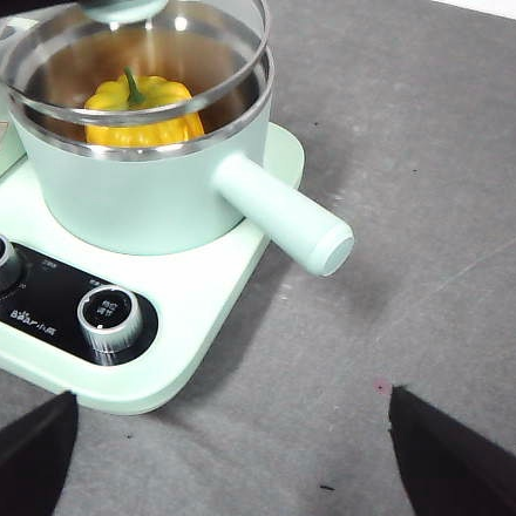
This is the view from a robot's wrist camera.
how far ahead of the gripper tips is the pumpkin at (143, 134) along its axis
Write numbers in words.
nineteen centimetres
The gripper should point straight at the steamer at (141, 194). How far must it move in each in-plane direction? Write numbers in words.
left by five centimetres, up by one centimetre
how far do I still have to push forward to be even with the steamer at (141, 194)
Write numbers in words.
eighteen centimetres
Compared with the jaws, is the pumpkin at (143, 134) on the left or the right?
left
